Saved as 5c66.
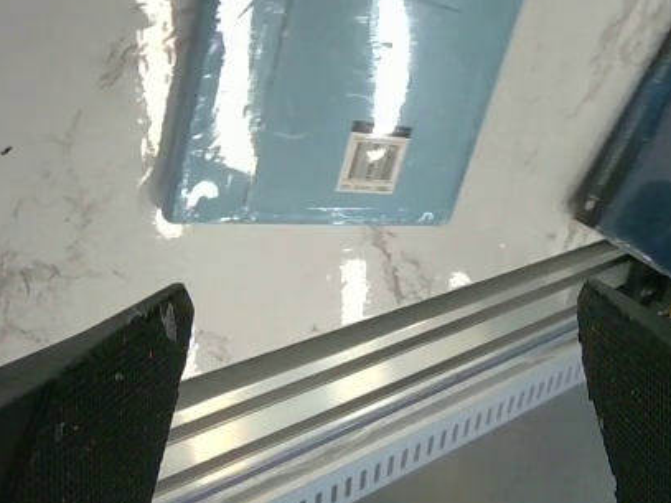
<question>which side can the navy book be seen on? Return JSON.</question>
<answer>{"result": "right"}</answer>
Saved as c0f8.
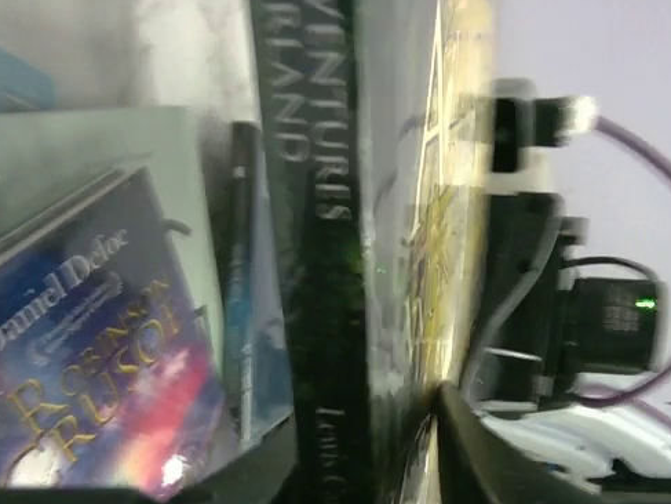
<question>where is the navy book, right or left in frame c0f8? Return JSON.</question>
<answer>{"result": "left"}</answer>
